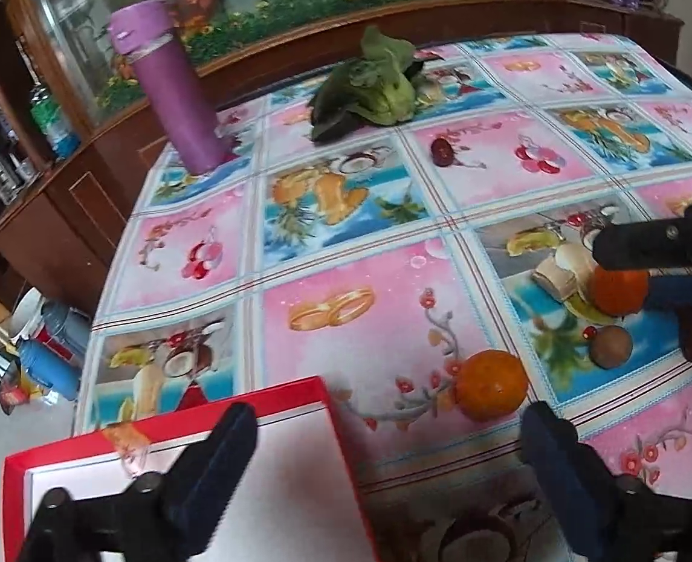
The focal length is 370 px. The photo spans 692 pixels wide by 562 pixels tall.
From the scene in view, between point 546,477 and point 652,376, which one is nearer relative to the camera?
point 546,477

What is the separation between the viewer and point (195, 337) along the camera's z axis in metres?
0.239

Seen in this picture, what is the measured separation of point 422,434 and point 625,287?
0.128 meters

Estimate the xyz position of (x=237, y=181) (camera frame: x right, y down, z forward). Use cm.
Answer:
(-11.1, -10.1, 35.6)

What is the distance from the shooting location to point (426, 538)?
0.129 m

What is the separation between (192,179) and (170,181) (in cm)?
3.2

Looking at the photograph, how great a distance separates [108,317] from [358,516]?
0.252 meters

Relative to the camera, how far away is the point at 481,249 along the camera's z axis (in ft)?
0.724

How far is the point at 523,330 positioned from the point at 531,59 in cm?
41.9

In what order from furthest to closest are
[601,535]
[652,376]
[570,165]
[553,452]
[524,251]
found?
[570,165] → [524,251] → [652,376] → [553,452] → [601,535]

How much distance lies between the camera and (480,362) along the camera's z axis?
0.150 metres

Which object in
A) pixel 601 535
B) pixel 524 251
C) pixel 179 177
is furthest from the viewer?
pixel 179 177

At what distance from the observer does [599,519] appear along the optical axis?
0.052 metres

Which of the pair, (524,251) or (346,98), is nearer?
(524,251)

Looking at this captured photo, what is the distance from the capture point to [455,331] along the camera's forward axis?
0.626 feet

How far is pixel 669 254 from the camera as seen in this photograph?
3.69 inches

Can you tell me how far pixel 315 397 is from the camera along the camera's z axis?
17.0 cm

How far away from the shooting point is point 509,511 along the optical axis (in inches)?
4.95

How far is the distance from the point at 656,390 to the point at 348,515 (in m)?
0.166

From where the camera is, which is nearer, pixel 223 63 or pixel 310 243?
pixel 310 243

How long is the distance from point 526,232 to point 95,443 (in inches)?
11.78

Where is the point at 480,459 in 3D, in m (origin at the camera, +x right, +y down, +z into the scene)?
(0.059, 0.080, 0.145)

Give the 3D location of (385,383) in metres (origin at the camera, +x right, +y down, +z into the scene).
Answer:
(0.020, 0.052, 0.183)
